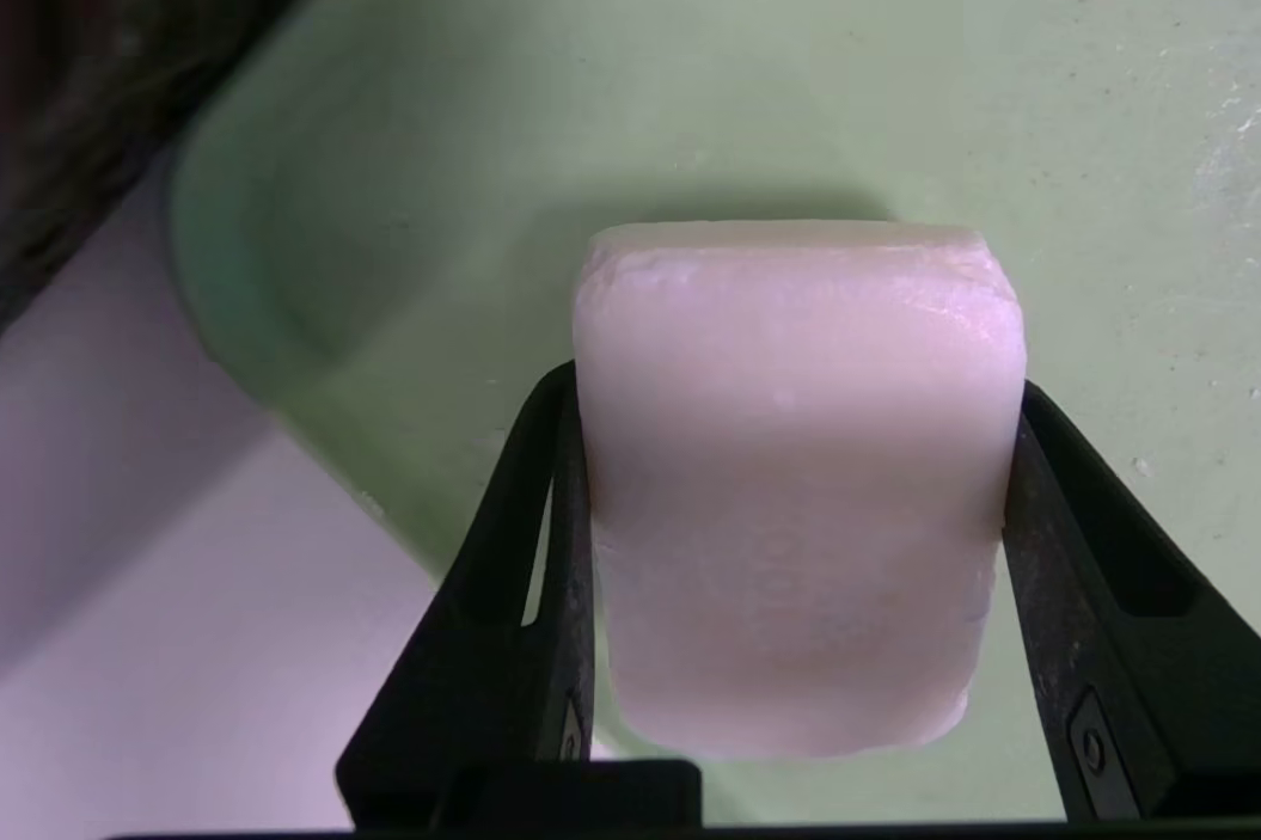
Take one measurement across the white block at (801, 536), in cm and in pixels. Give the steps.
Real size ≈ 8.7 cm
Endpoints: (798, 221), (804, 756)
Size in the image = √((804 − 798)² + (756 − 221)²) = 535 px
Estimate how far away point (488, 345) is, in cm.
14.2
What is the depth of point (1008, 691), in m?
0.163
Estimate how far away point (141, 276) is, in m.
0.144
